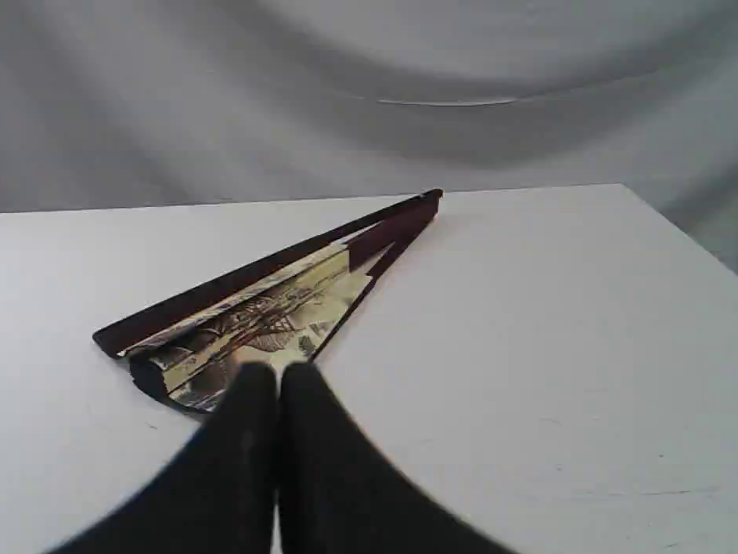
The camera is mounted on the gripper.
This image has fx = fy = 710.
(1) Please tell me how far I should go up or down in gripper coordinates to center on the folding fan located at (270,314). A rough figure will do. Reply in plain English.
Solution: For the arm to point straight at the folding fan located at (270,314), its up/down shift in the end effector's frame is 14 cm down.
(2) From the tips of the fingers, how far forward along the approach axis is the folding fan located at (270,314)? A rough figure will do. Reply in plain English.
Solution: Ignoring sideways offset, the folding fan located at (270,314) is ahead of the fingertips along the approach axis by 34 cm.
